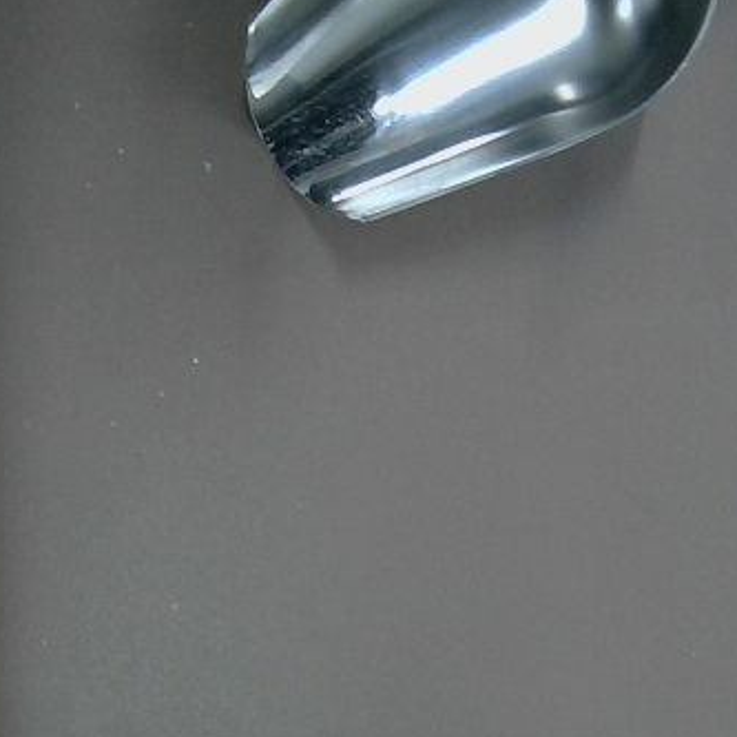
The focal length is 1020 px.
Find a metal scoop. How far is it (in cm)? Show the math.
Pixel: (397, 96)
Edge pixels: (251, 104), (647, 104)
Apparent span = 647 - 251 = 396 px
Actual span ≈ 12.2 cm
Distance = focal length × actual span / apparent span = 1020 × 12.2 / 396 = 31.4 cm
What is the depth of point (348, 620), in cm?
36.8
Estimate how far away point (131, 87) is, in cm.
32.3
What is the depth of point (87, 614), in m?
0.354
